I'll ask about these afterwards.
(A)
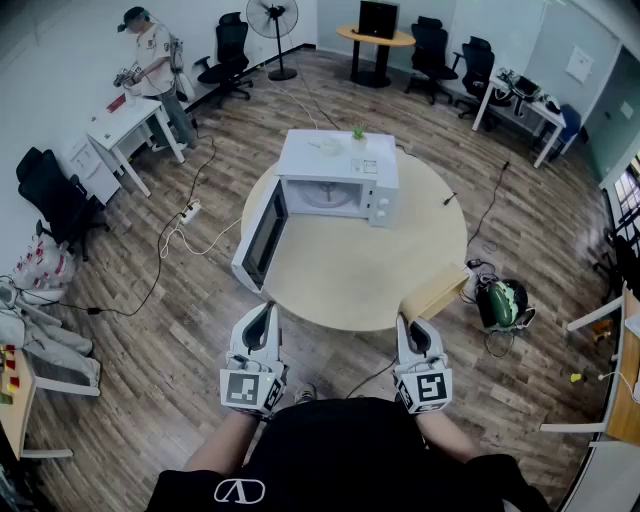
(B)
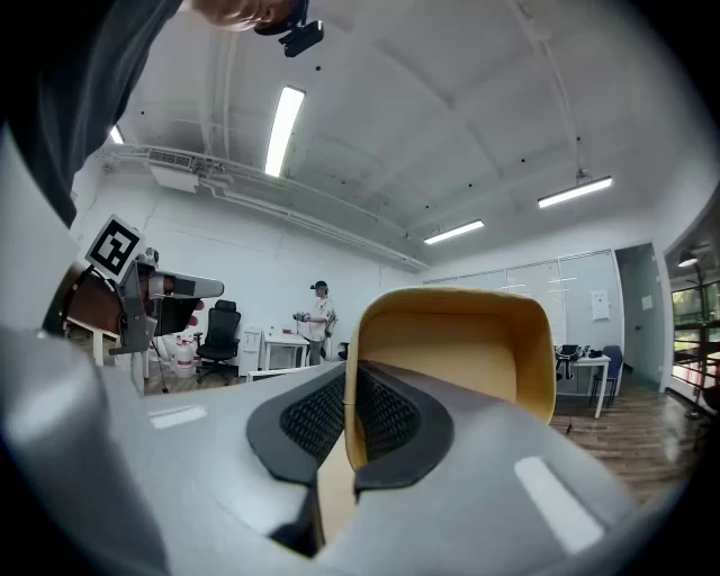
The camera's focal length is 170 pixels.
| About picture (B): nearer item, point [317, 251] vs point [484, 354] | Point [484, 354] |
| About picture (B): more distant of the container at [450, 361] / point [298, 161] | Point [298, 161] |
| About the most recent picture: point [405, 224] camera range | 14.6 ft |
